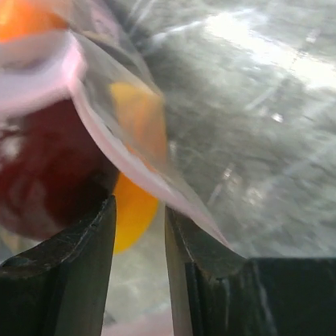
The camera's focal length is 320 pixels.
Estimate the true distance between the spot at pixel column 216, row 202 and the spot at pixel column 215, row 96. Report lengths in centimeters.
approx. 8.4cm
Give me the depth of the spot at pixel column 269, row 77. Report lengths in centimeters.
approx. 22.6cm
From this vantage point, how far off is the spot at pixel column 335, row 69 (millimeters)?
approx. 205mm
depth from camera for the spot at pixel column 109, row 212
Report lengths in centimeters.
approx. 12.7cm
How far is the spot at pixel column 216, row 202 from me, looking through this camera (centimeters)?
approx. 25.6cm
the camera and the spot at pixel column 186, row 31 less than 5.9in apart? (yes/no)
no
